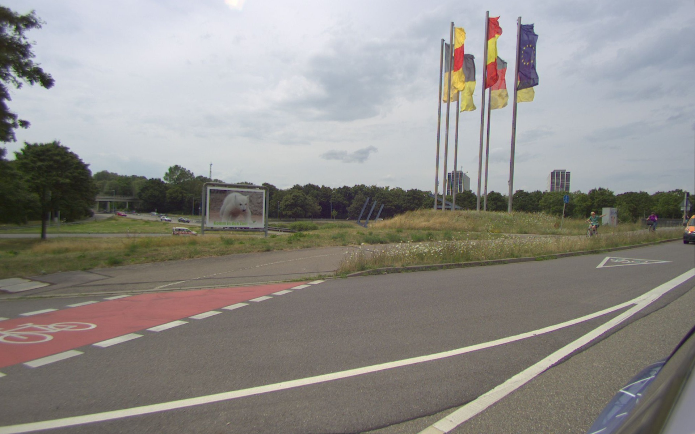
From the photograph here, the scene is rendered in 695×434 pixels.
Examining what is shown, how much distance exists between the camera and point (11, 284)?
8.45 m

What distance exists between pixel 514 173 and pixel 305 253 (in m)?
32.3

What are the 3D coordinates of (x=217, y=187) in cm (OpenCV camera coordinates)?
(-1624, -315, 4641)

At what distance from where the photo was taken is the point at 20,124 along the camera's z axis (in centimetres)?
1453

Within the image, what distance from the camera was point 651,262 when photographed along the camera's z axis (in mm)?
11844

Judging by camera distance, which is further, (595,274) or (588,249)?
(588,249)

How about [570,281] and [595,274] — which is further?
[595,274]

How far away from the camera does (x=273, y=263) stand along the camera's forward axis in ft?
36.9

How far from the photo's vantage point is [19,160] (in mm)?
48461

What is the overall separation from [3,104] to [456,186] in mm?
38910

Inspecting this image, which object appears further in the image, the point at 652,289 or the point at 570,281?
the point at 570,281

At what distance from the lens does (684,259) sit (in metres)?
12.9

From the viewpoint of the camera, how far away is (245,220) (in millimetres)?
48061

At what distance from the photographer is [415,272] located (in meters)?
9.94

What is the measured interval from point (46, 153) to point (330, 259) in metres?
54.4

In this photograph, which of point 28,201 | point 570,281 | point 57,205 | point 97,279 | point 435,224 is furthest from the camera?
point 57,205

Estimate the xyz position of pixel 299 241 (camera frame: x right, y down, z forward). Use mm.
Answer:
(-1953, 1272, 16330)

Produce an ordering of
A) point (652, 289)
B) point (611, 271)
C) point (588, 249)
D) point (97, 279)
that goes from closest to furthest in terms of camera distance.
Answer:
point (652, 289) < point (97, 279) < point (611, 271) < point (588, 249)

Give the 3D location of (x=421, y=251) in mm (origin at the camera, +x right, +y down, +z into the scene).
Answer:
(2578, 1229, 11828)

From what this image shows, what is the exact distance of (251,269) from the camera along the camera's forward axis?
34.2 feet

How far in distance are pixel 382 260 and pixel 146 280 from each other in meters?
6.31

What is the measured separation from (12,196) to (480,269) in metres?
52.8

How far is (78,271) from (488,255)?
41.5 ft
